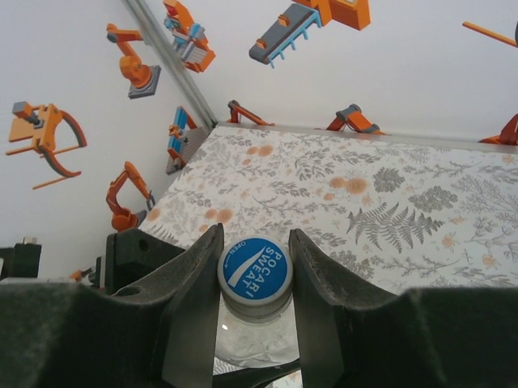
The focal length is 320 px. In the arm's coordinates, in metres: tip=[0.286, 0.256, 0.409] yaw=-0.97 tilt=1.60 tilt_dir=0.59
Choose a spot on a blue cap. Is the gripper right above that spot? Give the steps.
Blue cap: pixel (254, 269)
Where the gripper would land: below the picture
Gap right in the picture ≈ 0.005 m
Gap up in the picture ≈ -0.026 m, after correcting for the viewing angle (in raw pixels, the point is above the landing spot)
Picture right, in the arm's axes = (cos(yaw), sin(yaw)) = (cos(-0.97), sin(-0.97)) = (0.565, -0.825)
Picture up, in the arm's axes = (-sin(yaw), cos(yaw)) = (0.825, 0.565)
Move = gap right * picture right + gap up * picture up = 0.005 * (0.565, -0.825) + (-0.026) * (0.825, 0.565) = (-0.019, -0.019) m
New position = tip + move = (0.286, 0.256) + (-0.019, -0.019) = (0.267, 0.237) m
Length of the move = sqrt((-0.019)^2 + (-0.019)^2) = 0.027 m
Lined up (within 0.02 m)? 0.027 >= 0.02, so no
